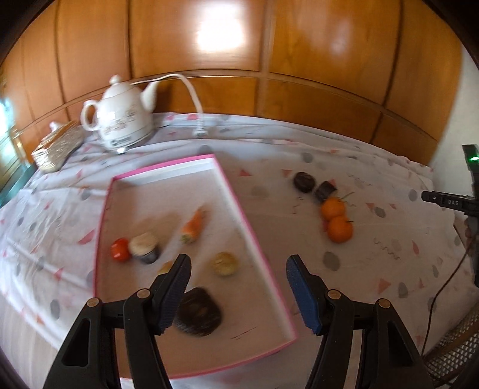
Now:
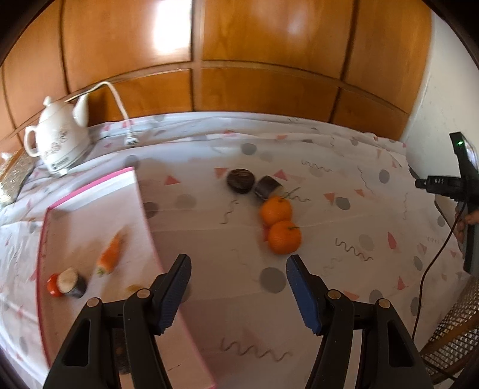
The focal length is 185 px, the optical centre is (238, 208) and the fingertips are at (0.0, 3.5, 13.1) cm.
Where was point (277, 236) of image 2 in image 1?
[336, 227]
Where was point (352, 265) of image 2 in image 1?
[385, 261]
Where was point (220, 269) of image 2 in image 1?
[292, 248]
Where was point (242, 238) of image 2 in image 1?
[308, 226]
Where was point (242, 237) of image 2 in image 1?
[308, 225]
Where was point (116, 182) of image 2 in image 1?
[195, 165]
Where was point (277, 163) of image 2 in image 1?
[329, 172]
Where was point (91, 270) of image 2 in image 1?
[166, 239]
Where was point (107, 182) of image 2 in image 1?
[185, 164]
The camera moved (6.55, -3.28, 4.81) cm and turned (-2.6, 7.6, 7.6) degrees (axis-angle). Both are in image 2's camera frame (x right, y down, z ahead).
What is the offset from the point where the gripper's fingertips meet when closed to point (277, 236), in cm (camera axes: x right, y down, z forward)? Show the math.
In image 1: (336, 227)
Lens distortion: too large to triangulate
Estimated depth ≈ 20.2 cm
Right of the camera ≈ 4.4 cm
Down from the camera ≈ 3.2 cm
From the fingertips = (right, down, depth) - fingertips = (4.4, 3.2, 20.2) - (0.0, 3.5, 13.1) = (4.4, -0.3, 7.1) cm
Between the fingers? no
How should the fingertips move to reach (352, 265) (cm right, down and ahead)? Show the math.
In image 1: (385, 261)
Lens distortion: large, but it has little effect on this depth
Corrected for the turn = (385, 261) rotated by (2.6, -7.6, -7.6) degrees = (352, 231)
Parallax in y = 231 - 265 = -34 px
Pixels from centre = 231 - 208 = 23 px
Depth = (focal length × move down - pixels from centre × move ahead) / parallax = (185 × (-3.28) - 23 × 4.81) / (-34) = (-606.8 - 110.63) / (-34) = -717.43 / (-34) = 21.1 cm
Right of the camera ≈ 15.8 cm
Down from the camera ≈ 7.9 cm
From the fingertips = (right, down, depth) - fingertips = (15.8, 7.9, 21.1) - (0.0, 3.5, 13.1) = (15.8, 4.4, 8.0) cm
Between the fingers? no
